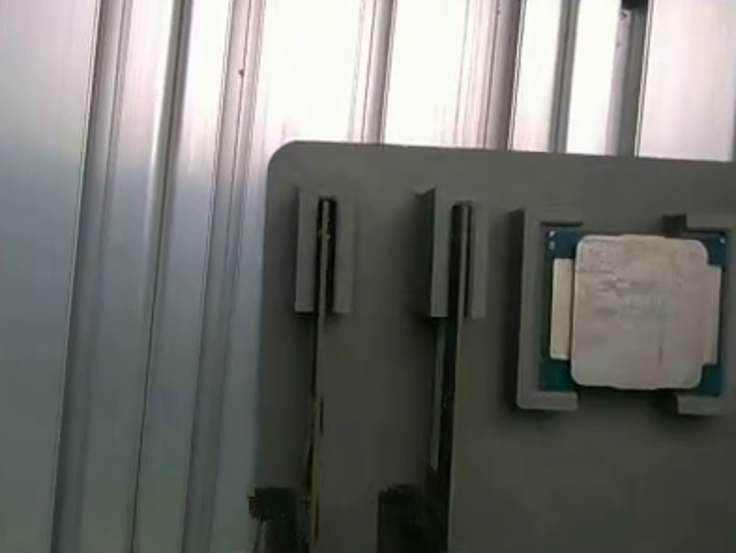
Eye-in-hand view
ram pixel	(323, 385)
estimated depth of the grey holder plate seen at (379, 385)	21.9 cm.
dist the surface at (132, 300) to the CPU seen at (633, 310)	14.6 cm.
